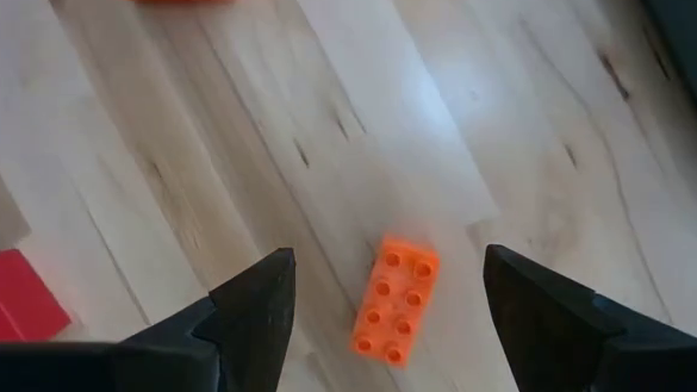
Prompt: In this image, is the spot at [48, 194] over 41 centimetres away from the camera? Answer yes or no.
Response: No.

Prompt: Figure out whether the spot at [6, 37] or the orange block at pixel [394, 300] is nearer the camera.
Response: The orange block at pixel [394, 300].

Prompt: Would the spot at [595, 87] be farther from the viewpoint than the spot at [219, 212]? Answer yes or no.
Response: No.

